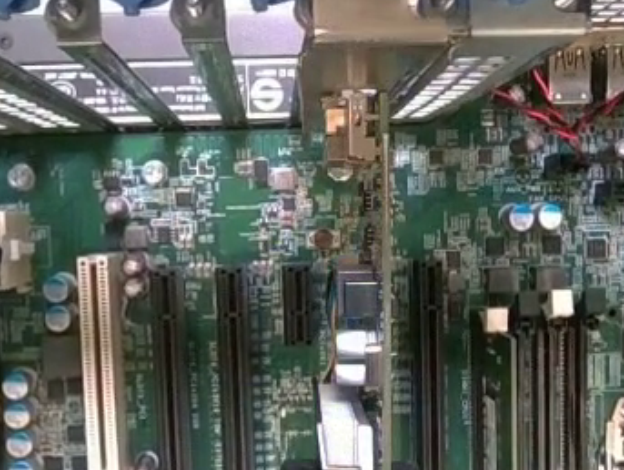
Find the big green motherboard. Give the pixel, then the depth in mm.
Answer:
[264,212], 226 mm

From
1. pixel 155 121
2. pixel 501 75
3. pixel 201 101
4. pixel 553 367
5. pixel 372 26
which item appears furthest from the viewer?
pixel 553 367

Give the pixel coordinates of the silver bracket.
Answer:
[344,121]

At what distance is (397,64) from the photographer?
0.136m

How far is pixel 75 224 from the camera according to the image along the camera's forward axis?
0.728 feet

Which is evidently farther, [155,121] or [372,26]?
[155,121]

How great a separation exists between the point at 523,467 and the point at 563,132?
108 millimetres

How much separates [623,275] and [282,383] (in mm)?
115

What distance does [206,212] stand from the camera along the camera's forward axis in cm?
22.5

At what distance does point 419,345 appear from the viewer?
0.743 ft

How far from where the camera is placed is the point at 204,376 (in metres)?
0.225

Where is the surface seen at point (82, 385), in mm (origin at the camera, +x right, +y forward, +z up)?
(-72, 223, -47)

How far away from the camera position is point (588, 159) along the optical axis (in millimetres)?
220

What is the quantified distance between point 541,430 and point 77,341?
0.150 metres

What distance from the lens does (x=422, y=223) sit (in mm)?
228

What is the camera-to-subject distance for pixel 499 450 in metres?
0.231

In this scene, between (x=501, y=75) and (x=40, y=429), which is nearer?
(x=501, y=75)

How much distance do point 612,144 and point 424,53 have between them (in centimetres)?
12.4

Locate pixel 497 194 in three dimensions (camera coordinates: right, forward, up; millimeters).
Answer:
(59, 229, 13)
